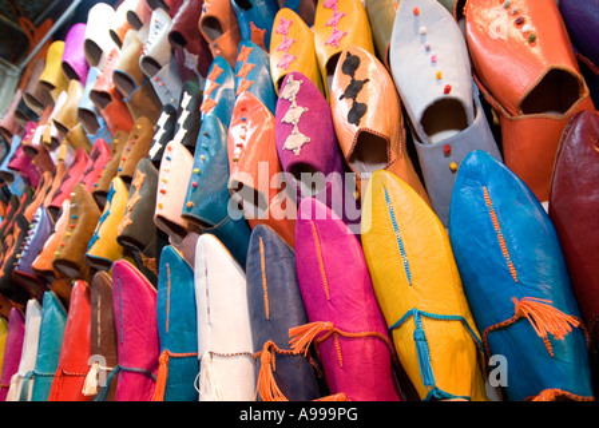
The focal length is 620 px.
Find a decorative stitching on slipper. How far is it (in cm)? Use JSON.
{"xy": [399, 237], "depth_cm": 50.3}
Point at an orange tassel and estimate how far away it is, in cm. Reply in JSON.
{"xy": [546, 318], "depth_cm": 42.8}
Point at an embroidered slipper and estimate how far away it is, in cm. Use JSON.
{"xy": [516, 282], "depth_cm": 44.9}
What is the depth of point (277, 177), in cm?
62.5
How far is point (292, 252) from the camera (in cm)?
57.0
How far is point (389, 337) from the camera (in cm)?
51.4
